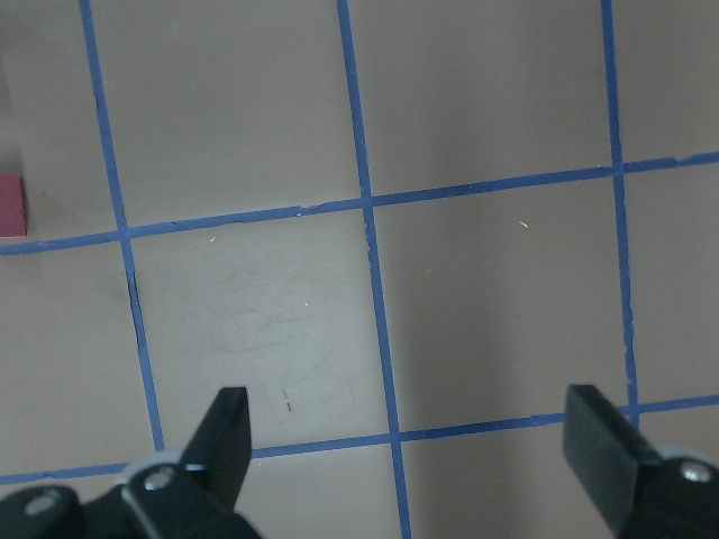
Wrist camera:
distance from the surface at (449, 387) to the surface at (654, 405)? 0.204 meters
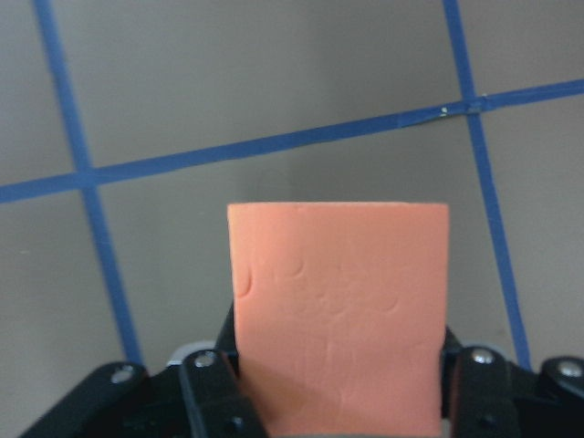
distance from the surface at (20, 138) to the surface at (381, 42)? 0.220 meters
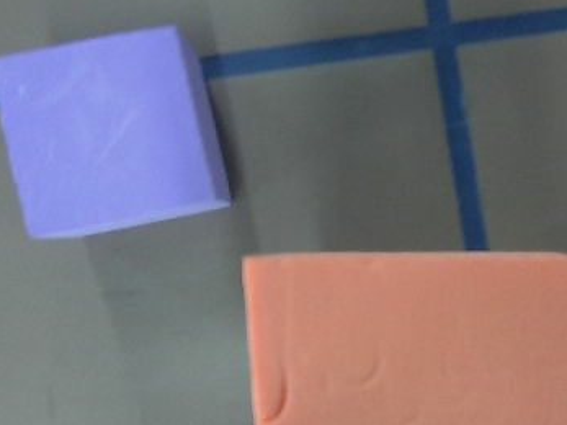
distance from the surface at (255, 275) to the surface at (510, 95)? 0.228 meters
